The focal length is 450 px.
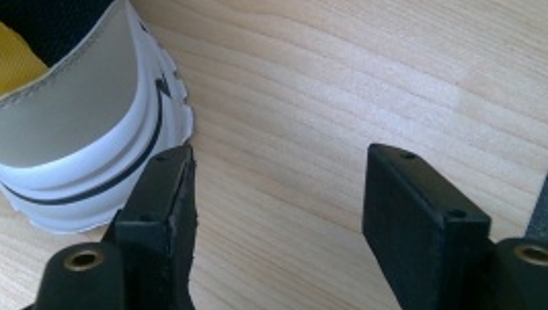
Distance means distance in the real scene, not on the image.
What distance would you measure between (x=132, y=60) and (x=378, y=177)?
0.094m

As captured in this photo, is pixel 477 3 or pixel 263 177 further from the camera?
pixel 477 3

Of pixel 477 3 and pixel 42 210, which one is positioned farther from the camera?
pixel 477 3

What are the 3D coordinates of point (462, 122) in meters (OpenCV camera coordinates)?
(0.078, -0.014, 0.191)

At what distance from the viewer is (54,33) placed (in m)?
0.111

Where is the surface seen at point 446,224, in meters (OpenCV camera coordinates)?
(0.028, 0.011, 0.074)

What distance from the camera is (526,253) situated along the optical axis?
7.3 centimetres

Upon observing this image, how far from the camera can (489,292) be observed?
0.074 meters

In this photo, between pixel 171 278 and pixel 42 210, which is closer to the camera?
pixel 171 278

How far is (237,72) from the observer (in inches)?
7.75

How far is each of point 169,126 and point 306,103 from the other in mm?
61

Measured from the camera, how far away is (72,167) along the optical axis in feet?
0.459

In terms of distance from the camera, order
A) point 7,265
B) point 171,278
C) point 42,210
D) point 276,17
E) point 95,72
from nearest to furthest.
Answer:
point 171,278, point 95,72, point 42,210, point 7,265, point 276,17

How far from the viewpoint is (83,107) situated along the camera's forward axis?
129mm

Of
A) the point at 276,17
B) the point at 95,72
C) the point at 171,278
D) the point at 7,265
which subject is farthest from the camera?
the point at 276,17

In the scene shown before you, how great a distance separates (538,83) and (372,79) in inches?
2.74

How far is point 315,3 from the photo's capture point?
20.6cm

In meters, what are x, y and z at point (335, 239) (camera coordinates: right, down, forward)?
(0.024, 0.033, 0.179)

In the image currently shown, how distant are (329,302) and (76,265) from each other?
0.407 ft

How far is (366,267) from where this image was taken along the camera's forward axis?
17.6cm

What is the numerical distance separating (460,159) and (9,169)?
0.556ft

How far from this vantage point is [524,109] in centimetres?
19.3
